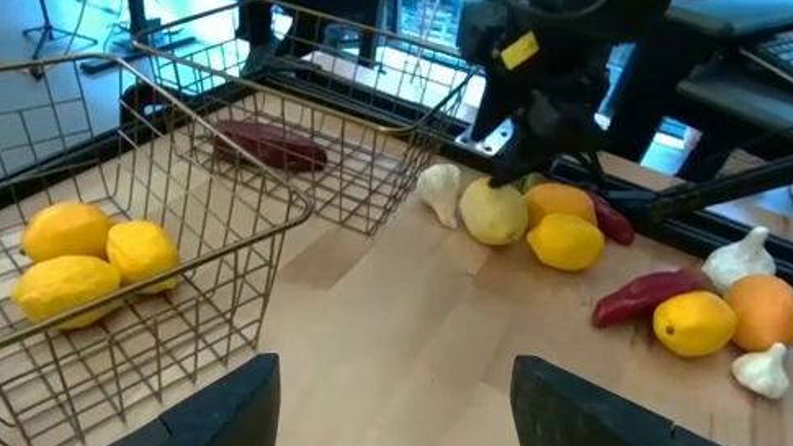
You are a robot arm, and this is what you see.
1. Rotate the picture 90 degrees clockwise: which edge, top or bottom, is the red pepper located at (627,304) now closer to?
bottom
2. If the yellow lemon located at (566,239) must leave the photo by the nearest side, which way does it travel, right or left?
right
